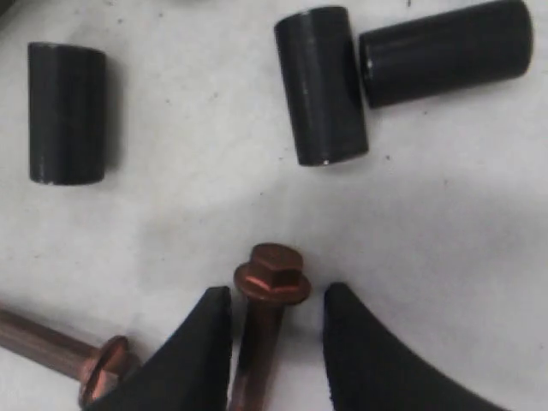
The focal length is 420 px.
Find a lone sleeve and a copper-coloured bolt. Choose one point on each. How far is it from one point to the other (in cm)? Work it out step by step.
Lone sleeve: pixel (67, 113), depth ≈ 9.6 cm
Copper-coloured bolt: pixel (261, 342), depth ≈ 11.0 cm
Gap in the image plane ≈ 7.2 cm
Depth gap = 11.0 - 9.6 = 1.4 cm
Total distance = sqrt(gap in the image plane^2 + depth gap^2) = sqrt(7.2^2 + 1.4^2) = 7.3 cm
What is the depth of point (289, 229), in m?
0.112
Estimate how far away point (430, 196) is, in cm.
10.7
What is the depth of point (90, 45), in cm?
10.8
